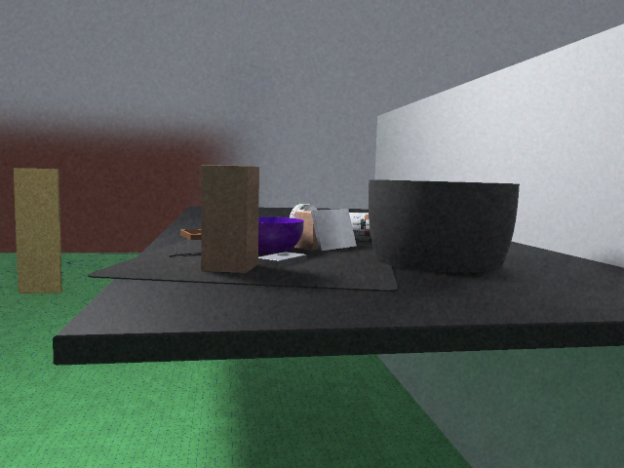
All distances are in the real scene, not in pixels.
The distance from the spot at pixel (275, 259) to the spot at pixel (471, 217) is 314 millimetres.
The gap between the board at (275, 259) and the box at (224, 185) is 8 millimetres.
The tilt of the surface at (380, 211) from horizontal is 87°.
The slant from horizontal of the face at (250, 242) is 90°.
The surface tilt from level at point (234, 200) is 90°.
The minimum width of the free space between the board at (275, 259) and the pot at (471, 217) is 120 millimetres.
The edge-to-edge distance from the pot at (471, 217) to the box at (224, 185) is 197 millimetres.
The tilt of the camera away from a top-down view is 84°.
